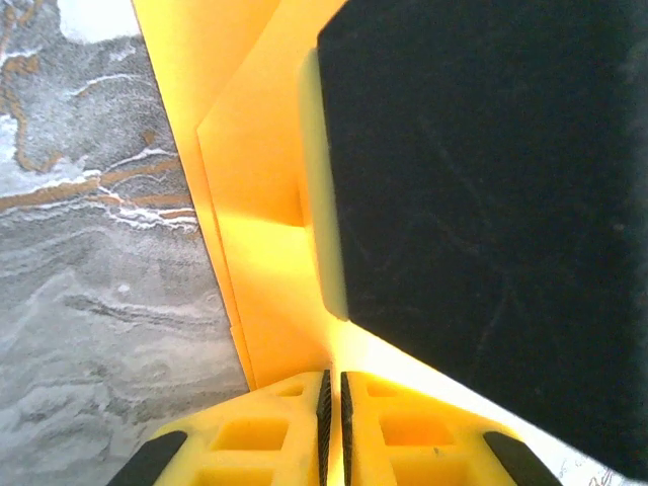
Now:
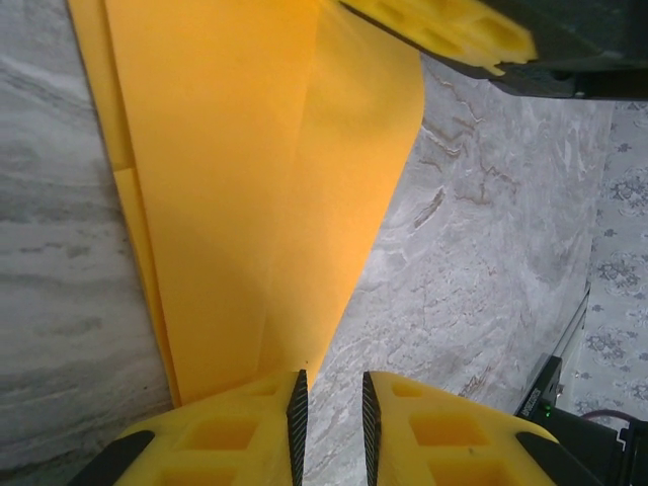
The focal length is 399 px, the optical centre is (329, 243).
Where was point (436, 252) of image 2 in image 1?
hidden
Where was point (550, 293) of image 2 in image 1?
out of view
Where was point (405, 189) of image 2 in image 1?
hidden
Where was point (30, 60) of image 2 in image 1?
[163, 302]
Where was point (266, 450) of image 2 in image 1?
on the gripper
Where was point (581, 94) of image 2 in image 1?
moved
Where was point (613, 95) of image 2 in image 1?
moved
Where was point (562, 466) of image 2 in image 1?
on the gripper
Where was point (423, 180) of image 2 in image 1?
hidden
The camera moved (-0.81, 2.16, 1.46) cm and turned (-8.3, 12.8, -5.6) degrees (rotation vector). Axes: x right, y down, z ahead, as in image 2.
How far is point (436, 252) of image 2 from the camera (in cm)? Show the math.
In image 1: hidden, so can't triangulate
Depth by eye ≈ 15.9 cm
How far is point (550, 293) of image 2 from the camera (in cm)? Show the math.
In image 1: out of view, so can't triangulate
Depth by eye ≈ 35.3 cm
